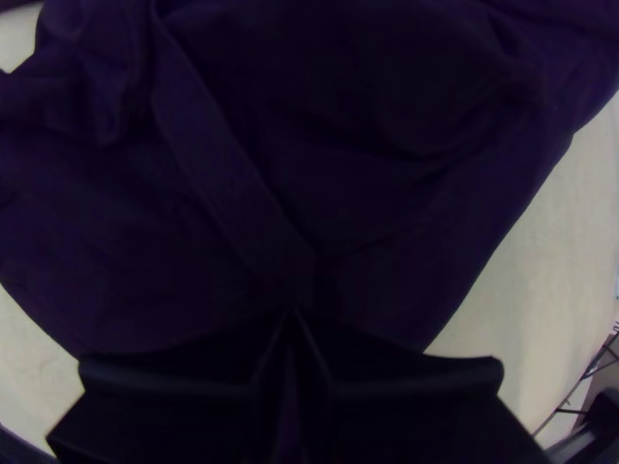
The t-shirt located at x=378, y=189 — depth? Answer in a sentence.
From the lens, the t-shirt located at x=378, y=189 is about 11.7 centimetres away.
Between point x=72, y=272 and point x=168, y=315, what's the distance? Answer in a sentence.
From point x=72, y=272 to point x=168, y=315 it is 4.9 centimetres.
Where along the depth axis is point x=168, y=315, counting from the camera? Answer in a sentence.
Seen from the camera, point x=168, y=315 lies at a depth of 10.5 centimetres.
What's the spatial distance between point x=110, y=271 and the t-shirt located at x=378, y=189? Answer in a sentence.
The straight-line distance between point x=110, y=271 and the t-shirt located at x=378, y=189 is 11.4 centimetres.
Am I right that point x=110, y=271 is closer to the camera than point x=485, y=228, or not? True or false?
True
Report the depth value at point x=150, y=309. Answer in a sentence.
Relative to the camera, point x=150, y=309 sits at a depth of 10.4 centimetres.
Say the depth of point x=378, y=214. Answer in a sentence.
The range from the camera to point x=378, y=214 is 11.8 centimetres.
